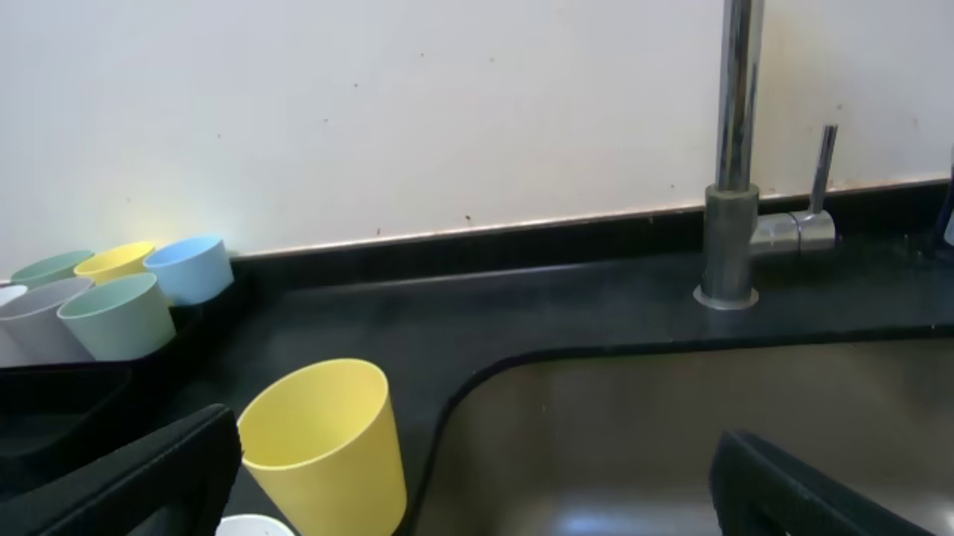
1. Please identify which of the faucet and the yellow cup at pixel (316, 425) is closest to the gripper fingertips.
The yellow cup.
